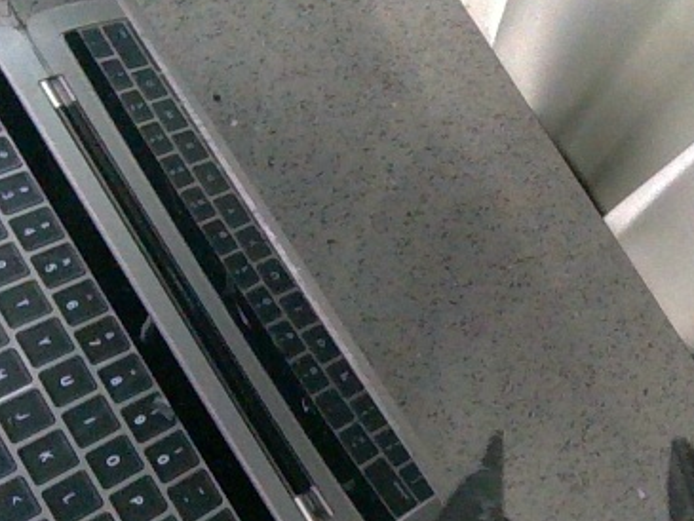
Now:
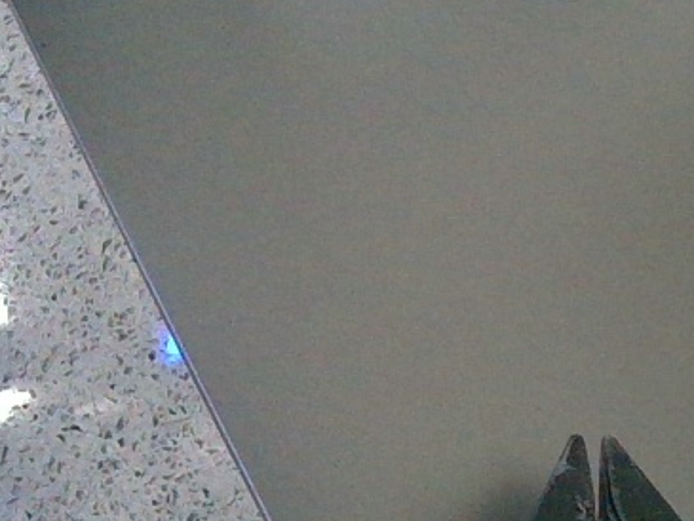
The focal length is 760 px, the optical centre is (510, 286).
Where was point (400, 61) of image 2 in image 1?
out of view
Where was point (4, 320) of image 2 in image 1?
out of view
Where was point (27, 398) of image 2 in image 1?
out of view
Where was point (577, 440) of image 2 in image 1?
on the gripper
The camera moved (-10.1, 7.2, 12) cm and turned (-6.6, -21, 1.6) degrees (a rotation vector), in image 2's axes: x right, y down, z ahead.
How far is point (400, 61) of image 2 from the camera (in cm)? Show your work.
Same point in image 1: out of view, so can't triangulate
Depth ≈ 13.4 cm
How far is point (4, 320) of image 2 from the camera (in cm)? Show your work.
Same point in image 1: out of view, so can't triangulate
Depth ≈ 22.0 cm
